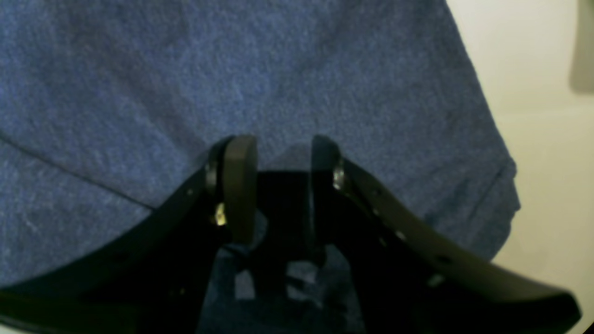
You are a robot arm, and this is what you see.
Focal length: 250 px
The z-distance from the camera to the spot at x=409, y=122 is 0.131 m.
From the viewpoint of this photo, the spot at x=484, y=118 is 0.137 m away.
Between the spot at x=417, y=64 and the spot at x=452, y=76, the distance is 0.020 m.
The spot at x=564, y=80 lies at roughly 0.142 m from the camera.
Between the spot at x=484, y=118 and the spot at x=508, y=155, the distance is 0.027 m.
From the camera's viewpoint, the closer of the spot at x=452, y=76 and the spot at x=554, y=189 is the spot at x=452, y=76.
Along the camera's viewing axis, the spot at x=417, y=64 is 0.129 m out.
